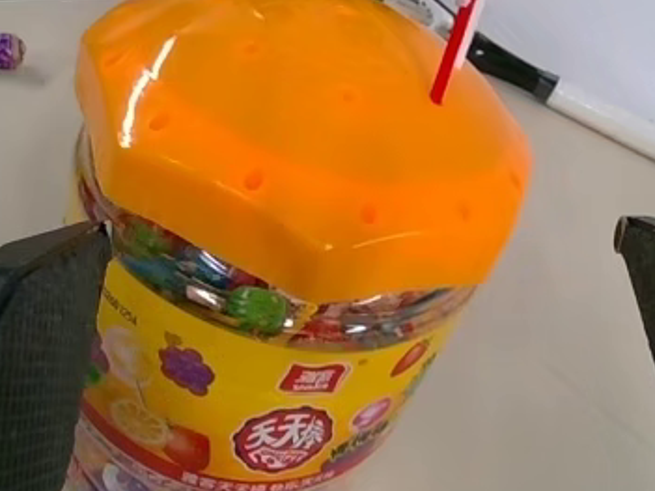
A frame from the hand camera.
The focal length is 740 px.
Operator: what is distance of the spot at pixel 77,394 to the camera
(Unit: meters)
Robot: approx. 0.090 m
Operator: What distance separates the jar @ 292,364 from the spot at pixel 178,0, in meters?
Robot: approx. 0.113 m
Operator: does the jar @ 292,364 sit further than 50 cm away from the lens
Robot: nope
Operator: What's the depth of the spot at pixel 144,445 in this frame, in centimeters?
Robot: approx. 23.0 cm
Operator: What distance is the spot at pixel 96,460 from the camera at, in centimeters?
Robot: approx. 26.1 cm
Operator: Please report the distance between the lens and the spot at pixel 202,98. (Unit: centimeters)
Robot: approx. 18.4 cm
